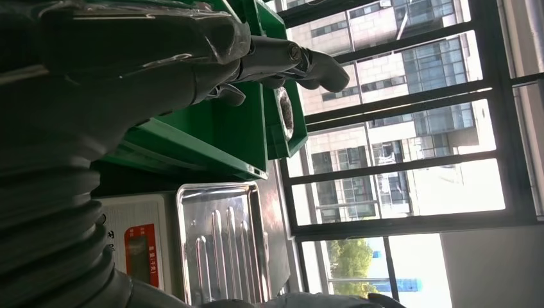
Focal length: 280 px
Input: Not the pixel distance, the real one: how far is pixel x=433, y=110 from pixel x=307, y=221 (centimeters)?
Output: distance from pixel x=433, y=110 to pixel x=307, y=221 is roughly 134 centimeters
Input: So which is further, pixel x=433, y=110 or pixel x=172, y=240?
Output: From the camera's viewpoint, the farther of pixel x=433, y=110 and pixel x=172, y=240 is pixel x=433, y=110.
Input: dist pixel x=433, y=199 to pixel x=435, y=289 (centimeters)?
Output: The direct distance between pixel x=433, y=199 and pixel x=435, y=289 works out to 66 centimeters.
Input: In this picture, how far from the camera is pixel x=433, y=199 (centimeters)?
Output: The camera's distance to pixel x=433, y=199 comes out to 198 centimeters.
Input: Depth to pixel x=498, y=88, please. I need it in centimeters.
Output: In this image, the depth of pixel x=498, y=88 is roughly 178 centimeters.
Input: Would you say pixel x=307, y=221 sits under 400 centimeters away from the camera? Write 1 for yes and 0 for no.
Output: 1
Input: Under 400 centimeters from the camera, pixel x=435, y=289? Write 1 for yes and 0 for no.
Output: 1
